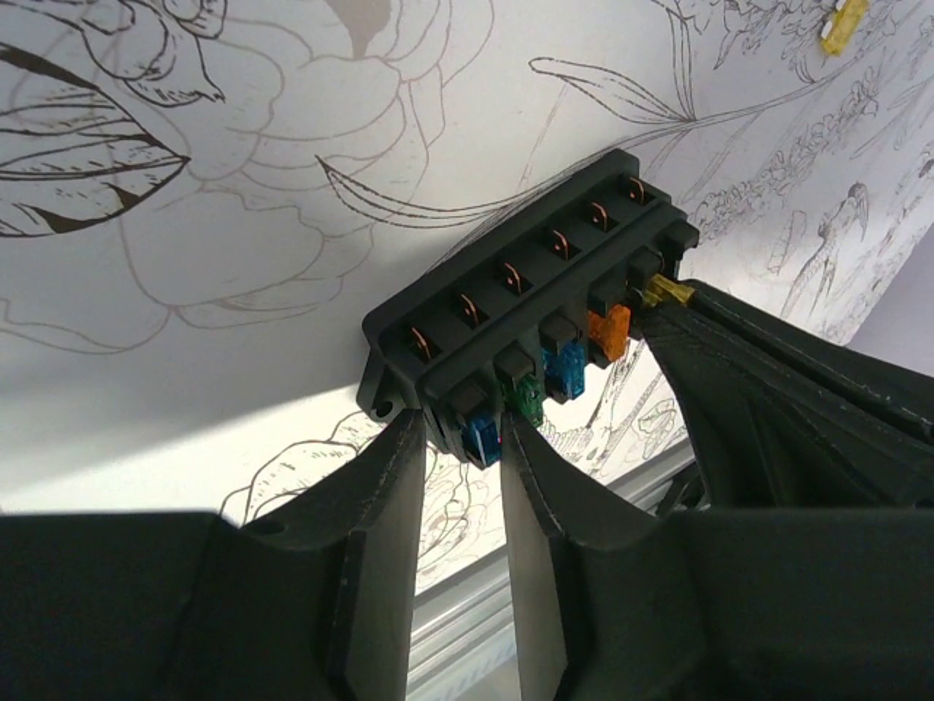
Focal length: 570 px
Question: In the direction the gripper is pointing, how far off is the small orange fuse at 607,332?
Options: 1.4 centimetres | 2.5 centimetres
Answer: 2.5 centimetres

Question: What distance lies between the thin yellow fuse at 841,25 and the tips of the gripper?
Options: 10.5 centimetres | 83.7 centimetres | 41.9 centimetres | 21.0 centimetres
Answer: 21.0 centimetres

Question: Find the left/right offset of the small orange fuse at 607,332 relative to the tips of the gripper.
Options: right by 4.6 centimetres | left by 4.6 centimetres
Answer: right by 4.6 centimetres

